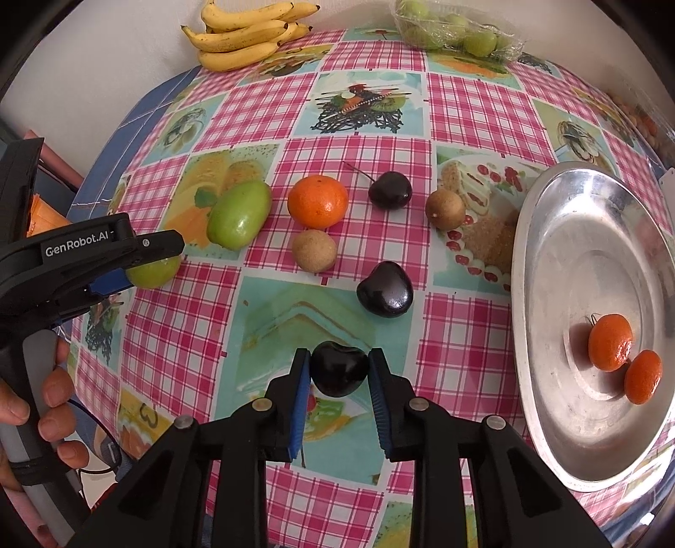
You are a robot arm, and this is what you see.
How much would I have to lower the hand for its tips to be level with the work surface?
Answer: 1.6 centimetres
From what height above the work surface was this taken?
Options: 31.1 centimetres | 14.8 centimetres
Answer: 14.8 centimetres
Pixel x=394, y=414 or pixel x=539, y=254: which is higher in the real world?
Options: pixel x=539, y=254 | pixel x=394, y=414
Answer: pixel x=394, y=414
